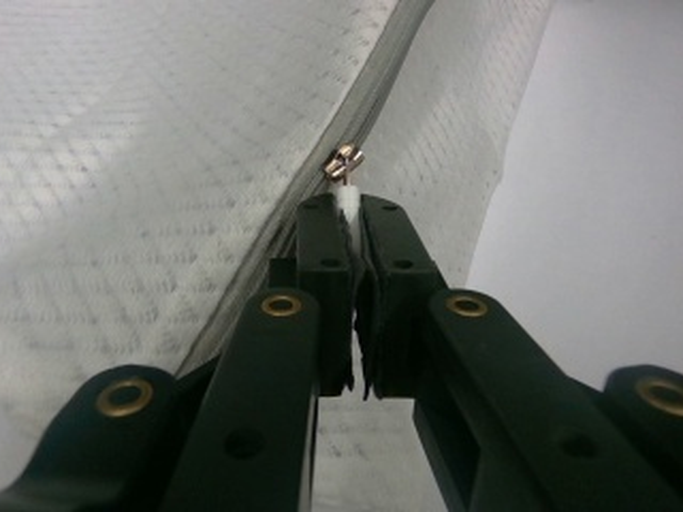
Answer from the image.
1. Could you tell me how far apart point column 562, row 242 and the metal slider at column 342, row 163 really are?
roughly 10.8 cm
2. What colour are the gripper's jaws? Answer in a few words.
very dark green or black
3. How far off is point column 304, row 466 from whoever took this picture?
roughly 5.1 cm
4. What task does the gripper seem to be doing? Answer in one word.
unzipping
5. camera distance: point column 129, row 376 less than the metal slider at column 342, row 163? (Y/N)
Y
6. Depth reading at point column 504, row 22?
roughly 22.4 cm
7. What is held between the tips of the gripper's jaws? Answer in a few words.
a white pull tab
